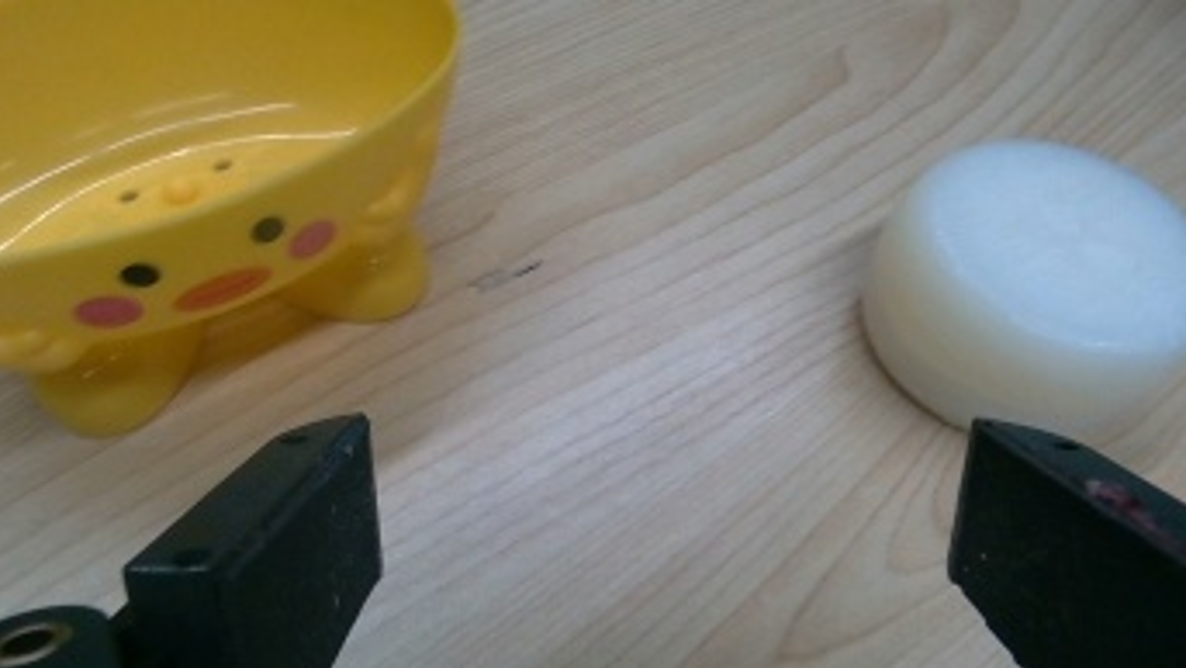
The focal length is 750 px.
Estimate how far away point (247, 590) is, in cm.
6.4
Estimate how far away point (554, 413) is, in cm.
16.8
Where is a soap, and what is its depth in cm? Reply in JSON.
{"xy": [1042, 282], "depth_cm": 14.8}
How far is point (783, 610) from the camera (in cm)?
14.8
